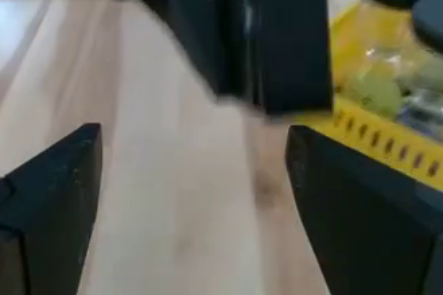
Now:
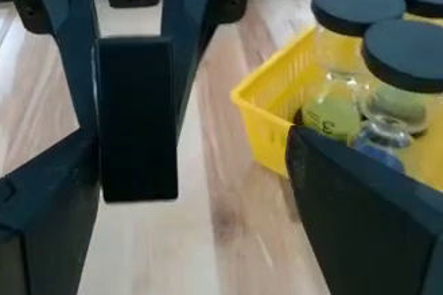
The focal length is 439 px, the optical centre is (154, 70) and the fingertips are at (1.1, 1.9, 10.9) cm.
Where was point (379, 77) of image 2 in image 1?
[426, 48]
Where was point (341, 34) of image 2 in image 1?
[388, 7]
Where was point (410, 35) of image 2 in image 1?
out of view
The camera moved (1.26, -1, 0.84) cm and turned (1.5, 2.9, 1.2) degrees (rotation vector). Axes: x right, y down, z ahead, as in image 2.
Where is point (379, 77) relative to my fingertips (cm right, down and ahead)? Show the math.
Same point in image 1: (426, 48)
Lens distortion: small
Corrected for the turn = (426, 48) rotated by (-1.5, -2.9, -1.2) degrees = (396, 55)
Shift in y = 55 - 77 = -22 px
Pixels from centre = 55 - 70 = -15 px
Depth = (focal length · move down - pixels from centre · move ahead) / shift = (439 · (-1) - (-15) · 0.84) / (-22) = (-439 - (-12.6)) / (-22) = -426.4 / (-22) = 19.4 cm
Right of the camera = (x - centre x) · depth / focal length = (379 - 154) · 19.4 / 439 = 9.9 cm
Down from the camera = (y - centre y) · depth / focal length = (77 - 70) · 19.4 / 439 = 0.3 cm
From the fingertips = (right, down, depth) - fingertips = (9.9, 0.3, 19.4) - (1.1, 1.9, 10.9) = (8.8, -1.6, 8.5) cm
Would closing now pinch that exact spot? no
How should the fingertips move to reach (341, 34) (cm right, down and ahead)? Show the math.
Same point in image 1: (388, 7)
Lens distortion: small
Corrected for the turn = (388, 7) rotated by (-1.5, -2.9, -1.2) degrees = (358, 16)
Shift in y = 16 - 34 = -18 px
Pixels from centre = 16 - 70 = -54 px
Depth = (focal length · move down - pixels from centre · move ahead) / shift = (439 · (-1) - (-54) · 0.84) / (-18) = (-439 - (-45.36)) / (-18) = -393.64 / (-18) = 21.9 cm
Right of the camera = (x - centre x) · depth / focal length = (341 - 154) · 21.9 / 439 = 9.3 cm
Down from the camera = (y - centre y) · depth / focal length = (34 - 70) · 21.9 / 439 = -1.8 cm
From the fingertips = (right, down, depth) - fingertips = (9.3, -1.8, 21.9) - (1.1, 1.9, 10.9) = (8.2, -3.7, 11.0) cm
Would closing now pinch that exact spot? no
